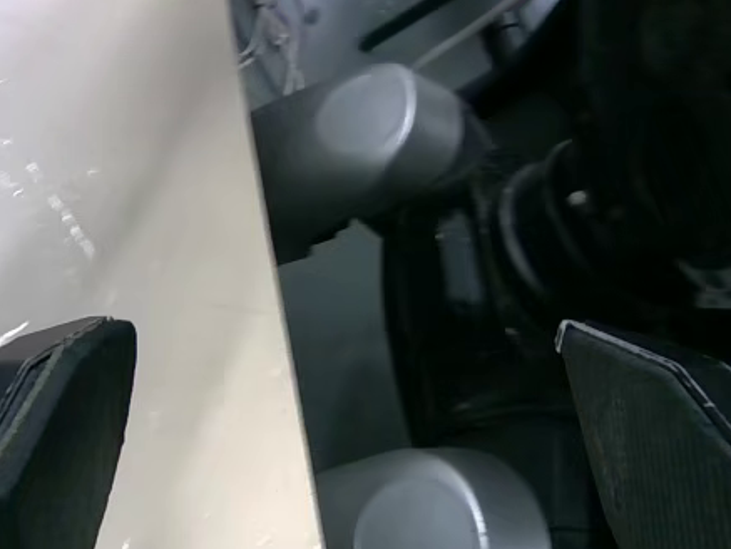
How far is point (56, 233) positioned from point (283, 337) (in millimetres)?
90

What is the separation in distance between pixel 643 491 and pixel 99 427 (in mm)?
64

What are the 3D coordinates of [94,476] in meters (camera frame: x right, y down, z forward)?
(-0.033, 0.024, 0.076)

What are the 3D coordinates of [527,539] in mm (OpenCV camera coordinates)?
(83, 137, 336)

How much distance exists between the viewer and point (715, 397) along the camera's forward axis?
70 millimetres

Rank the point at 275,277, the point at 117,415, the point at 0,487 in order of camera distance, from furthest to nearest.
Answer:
the point at 275,277, the point at 117,415, the point at 0,487

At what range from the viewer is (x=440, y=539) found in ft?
1.069

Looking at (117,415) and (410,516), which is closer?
(117,415)

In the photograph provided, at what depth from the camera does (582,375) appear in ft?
0.310

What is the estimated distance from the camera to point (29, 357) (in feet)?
0.231

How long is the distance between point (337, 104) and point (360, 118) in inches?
0.89

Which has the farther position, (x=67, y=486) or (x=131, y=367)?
(x=131, y=367)

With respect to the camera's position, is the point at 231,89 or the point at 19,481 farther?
the point at 231,89

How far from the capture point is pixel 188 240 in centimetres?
25.0

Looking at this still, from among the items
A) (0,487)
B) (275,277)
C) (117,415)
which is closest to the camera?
(0,487)

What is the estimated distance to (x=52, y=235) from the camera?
23.0 cm

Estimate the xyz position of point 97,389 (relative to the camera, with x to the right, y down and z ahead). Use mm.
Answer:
(-32, 14, 77)

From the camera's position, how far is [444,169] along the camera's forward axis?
1.470 ft

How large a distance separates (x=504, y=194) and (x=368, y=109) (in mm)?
108

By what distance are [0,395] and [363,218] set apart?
0.427m

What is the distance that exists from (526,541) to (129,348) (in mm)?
297

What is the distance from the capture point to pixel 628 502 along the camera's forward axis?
78mm

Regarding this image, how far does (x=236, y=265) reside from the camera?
0.251 meters
